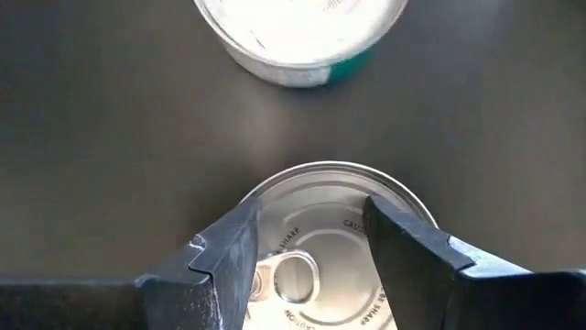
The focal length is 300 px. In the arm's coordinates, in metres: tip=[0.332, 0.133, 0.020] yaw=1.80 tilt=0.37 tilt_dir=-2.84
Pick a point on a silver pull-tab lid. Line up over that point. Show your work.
Silver pull-tab lid: at (320, 261)
Spot straight below the gripper: (318, 213)
Offset right in the picture ≈ 0.002 m
Offset up in the picture ≈ -0.019 m
Picture right, in the arm's axes = (cos(yaw), sin(yaw)) = (cos(1.80), sin(1.80)) = (-0.227, 0.974)
Picture up, in the arm's axes = (-sin(yaw), cos(yaw)) = (-0.974, -0.227)
Move = offset right × picture right + offset up × picture up = 0.002 × (-0.227, 0.974) + (-0.019) × (-0.974, -0.227) = (0.018, 0.006) m
Target = tip + move = (0.332, 0.133) + (0.018, 0.006) = (0.350, 0.139) m
Length of the move = √(0.018² + 0.006²) = 0.019 m
Lined up already (within 0.02 m)? 0.019 < 0.02, so yes
